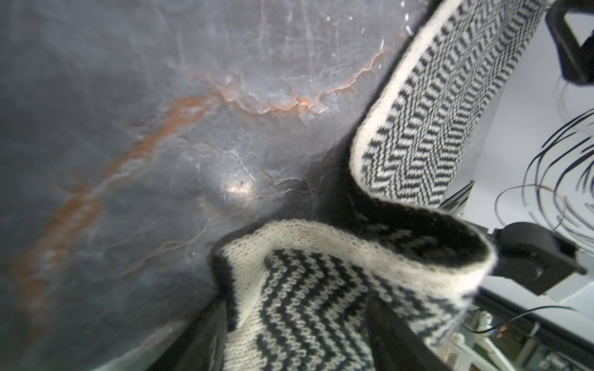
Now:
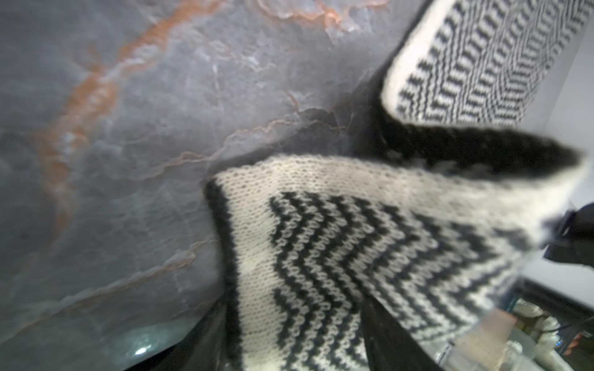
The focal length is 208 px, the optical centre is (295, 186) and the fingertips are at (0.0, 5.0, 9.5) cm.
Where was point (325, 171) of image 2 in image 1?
[308, 233]
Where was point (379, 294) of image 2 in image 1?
[348, 343]
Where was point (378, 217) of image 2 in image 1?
[348, 273]
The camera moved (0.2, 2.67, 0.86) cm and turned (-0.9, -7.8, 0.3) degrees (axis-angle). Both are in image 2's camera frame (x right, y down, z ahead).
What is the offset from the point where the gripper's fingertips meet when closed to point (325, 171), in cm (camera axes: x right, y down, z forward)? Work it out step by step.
Same point in image 1: (308, 233)
Lens distortion: small
Corrected for the turn = (308, 233) rotated by (0.9, 7.8, -0.3) degrees = (337, 230)
Shift in y = 230 - 171 = 59 px
Pixels from centre = 230 - 186 = 44 px
Depth = (focal length × move down - pixels from centre × move ahead) / shift = (208 × 2.67 - 44 × 0.86) / 59 = (555.36 - 37.84) / 59 = 517.52 / 59 = 8.8 cm
Right of the camera = (x - centre x) × depth / focal length = (325 - 295) × 8.8 / 208 = 1.3 cm
Down from the camera = (y - centre y) × depth / focal length = (171 - 186) × 8.8 / 208 = -0.6 cm
Offset = (right, down, depth) - fingertips = (1.3, -0.6, 8.8) - (0.0, 5.0, 9.5) = (1.3, -5.6, -0.7) cm
If I closed now, would that point be between the fingertips? no
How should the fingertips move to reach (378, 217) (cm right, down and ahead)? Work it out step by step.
Same point in image 1: (348, 273)
Lens distortion: small, but non-square pixels can throw off triangulation
Estimated depth ≈ 7.7 cm
Right of the camera = (x - centre x) × depth / focal length = (378 - 295) × 7.7 / 208 = 3.1 cm
Down from the camera = (y - centre y) × depth / focal length = (217 - 186) × 7.7 / 208 = 1.1 cm
Offset = (right, down, depth) - fingertips = (3.1, 1.1, 7.7) - (0.0, 5.0, 9.5) = (3.1, -3.9, -1.8) cm
If I closed now, would that point be between the fingertips? no
